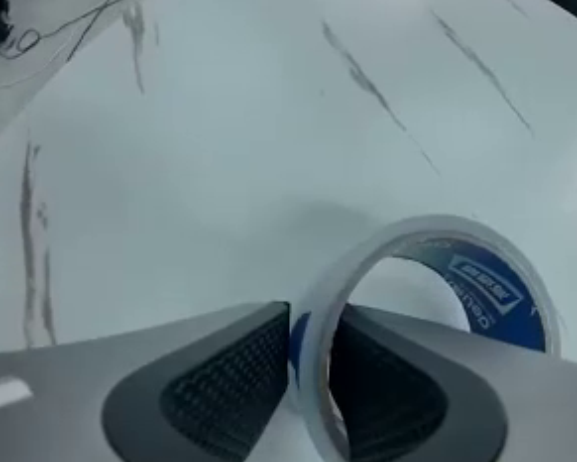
Q: Estimate the distance between the camera and the surface at column 183, row 8.
A: ~187 millimeters
Q: The surface at column 242, row 215 and the surface at column 78, row 14: which of them is farther from the lens?
A: the surface at column 78, row 14
Q: Does the surface at column 399, row 229 lie beyond 200 millimeters of the camera?
A: no
Q: Give me the depth of the surface at column 562, row 351.
A: ~138 millimeters
Q: Give me the depth of the surface at column 114, row 30.
A: ~174 millimeters
Q: what is distance of the surface at column 232, row 223 to the camera
A: ~146 millimeters
